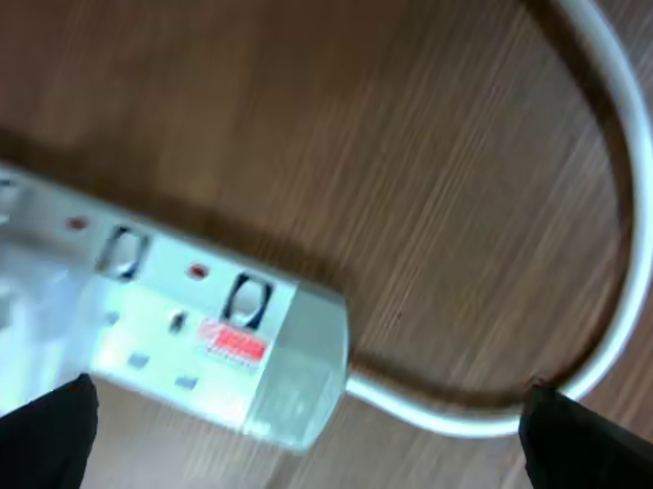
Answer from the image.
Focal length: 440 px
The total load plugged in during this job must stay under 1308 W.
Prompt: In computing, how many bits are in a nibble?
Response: Four bits

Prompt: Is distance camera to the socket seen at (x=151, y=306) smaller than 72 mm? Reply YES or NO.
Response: NO

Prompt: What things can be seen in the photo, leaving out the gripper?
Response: White power strip, white cable, brown wood-look surface

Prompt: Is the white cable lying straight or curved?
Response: Curved

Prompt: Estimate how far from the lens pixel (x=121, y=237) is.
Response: The depth of pixel (x=121, y=237) is 178 mm.

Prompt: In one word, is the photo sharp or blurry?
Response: Blurry

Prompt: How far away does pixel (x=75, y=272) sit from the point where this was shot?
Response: The picture puts pixel (x=75, y=272) at a depth of 157 mm.

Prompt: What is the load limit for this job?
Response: 1308 W

